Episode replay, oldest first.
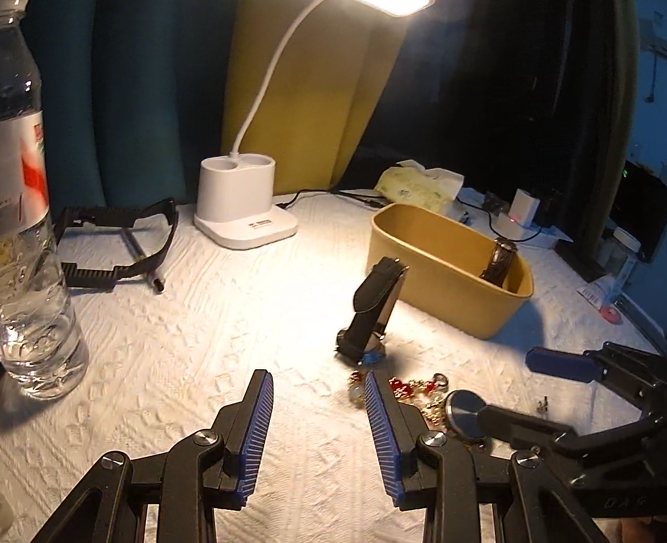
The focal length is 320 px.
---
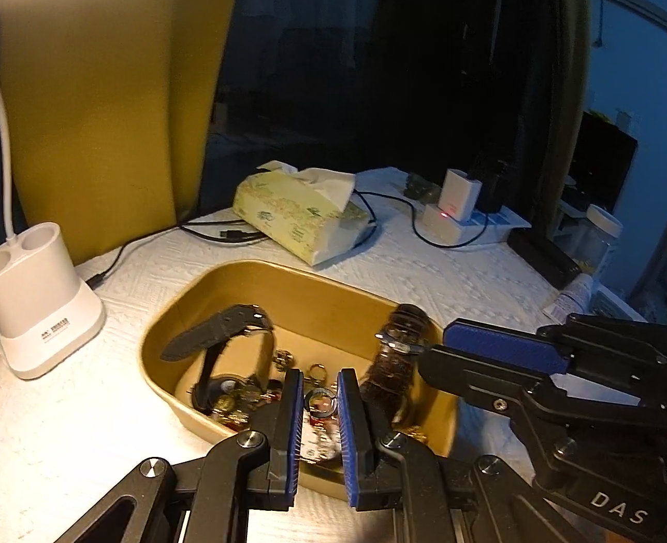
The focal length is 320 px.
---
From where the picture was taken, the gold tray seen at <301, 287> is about 8.3 inches away.
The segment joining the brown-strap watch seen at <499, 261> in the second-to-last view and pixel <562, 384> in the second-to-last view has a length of 5.2 inches.
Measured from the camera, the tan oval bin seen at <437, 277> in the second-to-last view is 10.1 inches away.
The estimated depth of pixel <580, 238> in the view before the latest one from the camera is 33.7 inches.
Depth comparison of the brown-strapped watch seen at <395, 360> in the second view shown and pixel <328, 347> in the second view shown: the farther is pixel <328, 347> in the second view shown.
